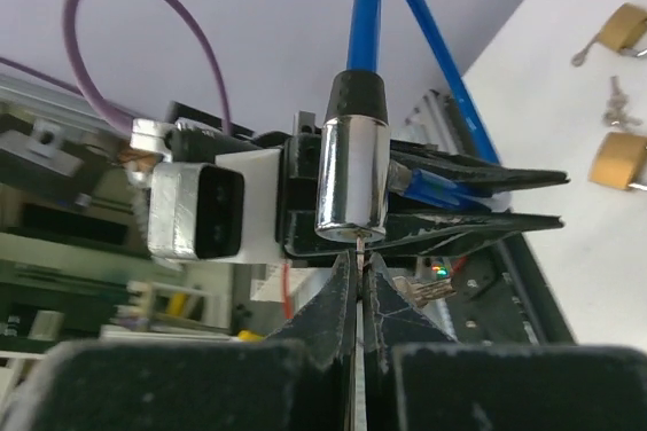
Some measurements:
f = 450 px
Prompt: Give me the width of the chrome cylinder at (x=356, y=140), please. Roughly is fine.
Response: The chrome cylinder at (x=356, y=140): about 2cm.

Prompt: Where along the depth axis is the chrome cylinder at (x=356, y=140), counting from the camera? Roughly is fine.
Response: Depth: 13cm.

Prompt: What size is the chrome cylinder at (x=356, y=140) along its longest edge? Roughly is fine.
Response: Best guess, 4cm.

